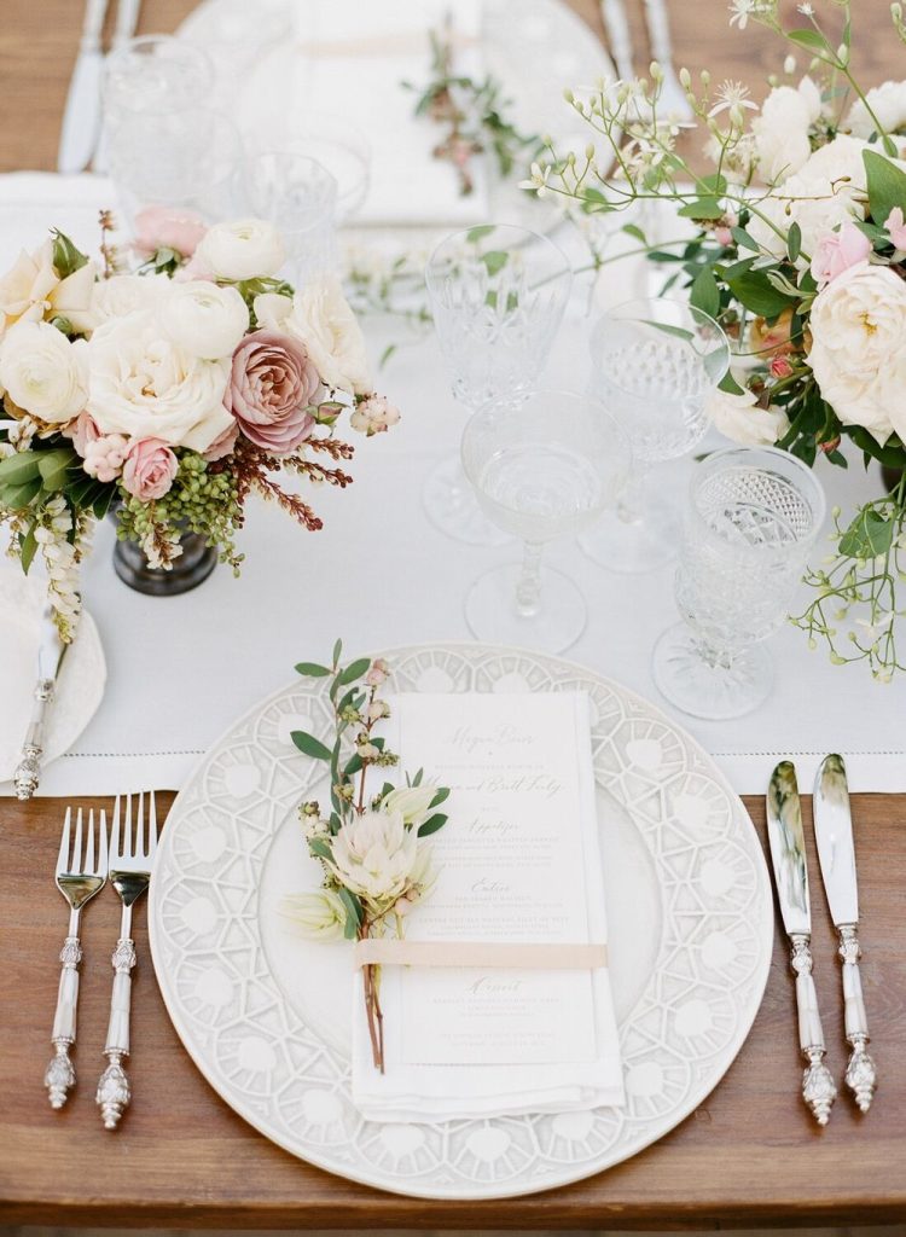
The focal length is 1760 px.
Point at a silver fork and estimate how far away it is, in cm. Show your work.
Pixel: (122, 957)
Endpoints: (110, 1127), (140, 795)
Size in the image = sqrt((140 - 110)^2 + (1127 - 795)^2) = 333 px
True size: about 17.0 cm
Depth = focal length * true size / size in the image = 1760 * 17.0 / 333 = 89.8 cm
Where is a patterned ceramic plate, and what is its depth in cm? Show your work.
Pixel: (302, 1000)
Endpoints: (154, 951), (767, 927)
Size in the image = sqrt((767 - 154)^2 + (951 - 927)^2) = 613 px
True size: about 31.7 cm
Depth = focal length * true size / size in the image = 1760 * 31.7 / 613 = 91.0 cm
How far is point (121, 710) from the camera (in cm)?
100.3
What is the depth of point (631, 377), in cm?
107.7
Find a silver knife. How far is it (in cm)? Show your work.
Pixel: (797, 931)
Endpoints: (780, 764), (822, 1125)
Size in the image = sqrt((822 - 780)^2 + (1125 - 764)^2) = 363 px
True size: about 19.3 cm
Depth = focal length * true size / size in the image = 1760 * 19.3 / 363 = 93.6 cm
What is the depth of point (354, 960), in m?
0.899
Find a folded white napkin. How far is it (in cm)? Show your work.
Pixel: (498, 1079)
Endpoints: (423, 1120), (587, 701)
Size in the image = sqrt((587 - 423)^2 + (1120 - 701)^2) = 450 px
True size: about 22.0 cm
Depth = focal length * true size / size in the image = 1760 * 22.0 / 450 = 86.0 cm
